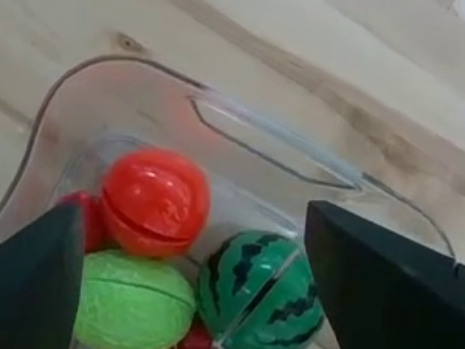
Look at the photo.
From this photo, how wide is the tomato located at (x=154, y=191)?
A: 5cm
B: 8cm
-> A: 5cm
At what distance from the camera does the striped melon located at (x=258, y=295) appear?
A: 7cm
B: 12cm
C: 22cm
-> C: 22cm
